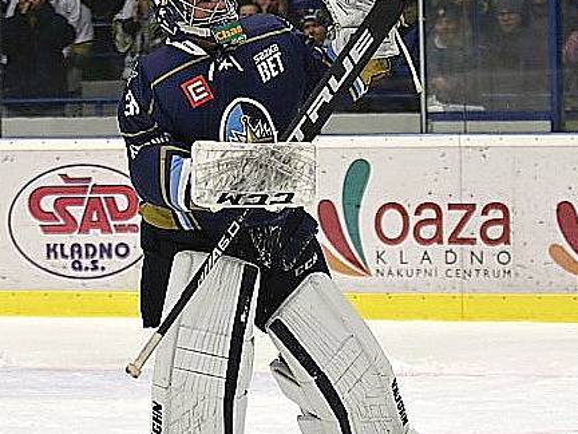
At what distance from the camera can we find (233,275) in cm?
901

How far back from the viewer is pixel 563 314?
1703 cm

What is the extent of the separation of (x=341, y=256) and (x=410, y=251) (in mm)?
352

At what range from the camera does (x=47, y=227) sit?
59.8ft

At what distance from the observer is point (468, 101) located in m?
17.8

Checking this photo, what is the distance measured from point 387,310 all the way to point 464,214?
0.55 m

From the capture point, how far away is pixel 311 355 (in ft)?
29.8

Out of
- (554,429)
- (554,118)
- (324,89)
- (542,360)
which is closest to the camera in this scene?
(324,89)

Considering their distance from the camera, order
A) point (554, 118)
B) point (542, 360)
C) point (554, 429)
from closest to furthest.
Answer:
point (554, 429) → point (542, 360) → point (554, 118)

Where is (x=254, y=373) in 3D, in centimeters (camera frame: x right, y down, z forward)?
(-12, 57, 1453)

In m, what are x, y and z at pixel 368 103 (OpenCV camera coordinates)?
(0.36, -0.51, 18.09)

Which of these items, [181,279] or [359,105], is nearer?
[181,279]

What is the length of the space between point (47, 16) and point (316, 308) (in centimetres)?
1018

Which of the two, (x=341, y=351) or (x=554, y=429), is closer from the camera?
(x=341, y=351)

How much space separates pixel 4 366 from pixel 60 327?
7.13 ft

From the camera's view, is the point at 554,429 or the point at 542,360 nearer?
the point at 554,429

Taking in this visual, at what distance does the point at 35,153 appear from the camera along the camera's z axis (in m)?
18.3

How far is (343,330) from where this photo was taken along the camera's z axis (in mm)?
9128

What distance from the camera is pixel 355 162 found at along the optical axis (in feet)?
57.7

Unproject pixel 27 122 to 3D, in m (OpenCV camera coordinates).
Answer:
(-1.24, -0.45, 18.77)

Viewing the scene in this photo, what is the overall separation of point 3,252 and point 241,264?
9.35 m

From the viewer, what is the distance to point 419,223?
1741 centimetres

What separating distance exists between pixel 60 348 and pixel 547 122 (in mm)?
2687
